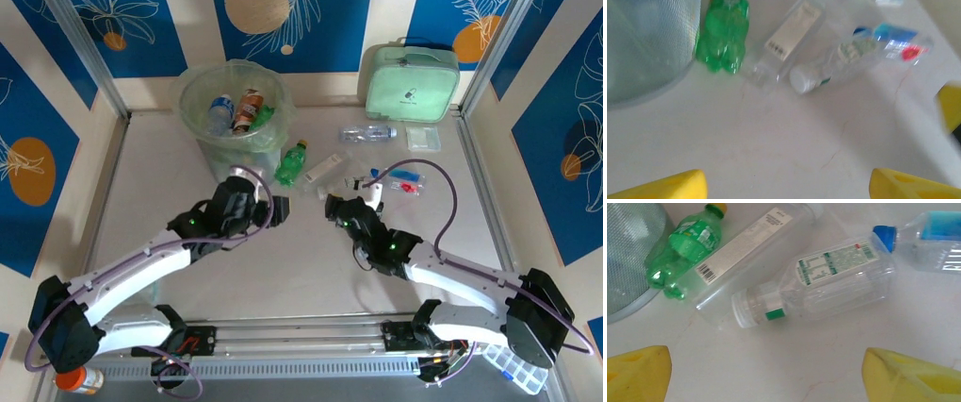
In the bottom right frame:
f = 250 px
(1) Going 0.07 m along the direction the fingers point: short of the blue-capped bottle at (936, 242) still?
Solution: Yes.
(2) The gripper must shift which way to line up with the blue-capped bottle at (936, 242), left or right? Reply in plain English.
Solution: Confirmed: right.
